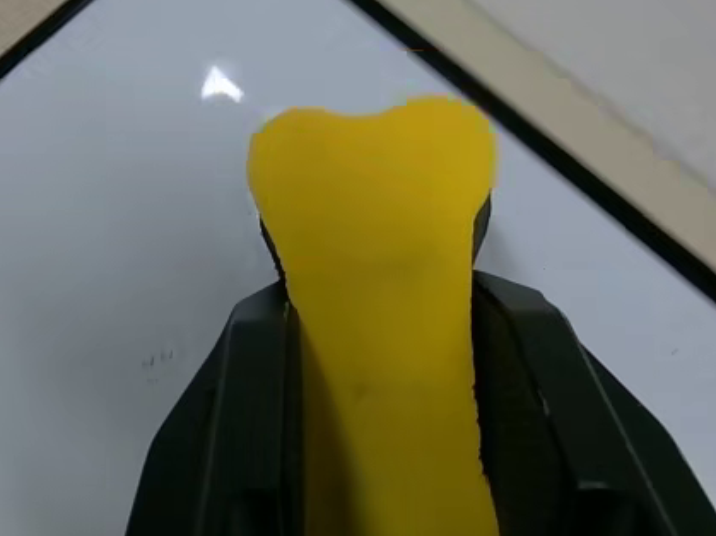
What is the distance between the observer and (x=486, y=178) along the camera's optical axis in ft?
0.29

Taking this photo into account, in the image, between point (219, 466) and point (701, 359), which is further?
point (701, 359)

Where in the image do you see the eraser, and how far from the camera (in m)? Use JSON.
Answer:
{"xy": [380, 347], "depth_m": 0.084}

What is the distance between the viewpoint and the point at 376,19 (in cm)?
12.8

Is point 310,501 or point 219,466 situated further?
point 310,501

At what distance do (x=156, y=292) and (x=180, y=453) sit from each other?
0.06 m

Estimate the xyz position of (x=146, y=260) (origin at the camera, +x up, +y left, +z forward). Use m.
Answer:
(0.001, 0.038, 0.119)

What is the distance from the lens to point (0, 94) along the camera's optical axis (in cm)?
13.0

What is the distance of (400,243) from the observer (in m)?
0.09

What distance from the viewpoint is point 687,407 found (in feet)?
0.35

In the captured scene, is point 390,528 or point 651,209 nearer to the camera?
point 390,528

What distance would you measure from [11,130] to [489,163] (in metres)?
0.10

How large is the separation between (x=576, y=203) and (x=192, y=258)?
0.221 feet

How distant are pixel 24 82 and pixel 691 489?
131 millimetres

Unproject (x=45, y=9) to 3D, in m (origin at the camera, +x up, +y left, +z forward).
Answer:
(0.055, 0.067, 0.137)

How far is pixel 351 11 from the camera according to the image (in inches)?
5.06

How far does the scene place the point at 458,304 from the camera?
8.6cm

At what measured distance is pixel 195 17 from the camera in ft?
0.43
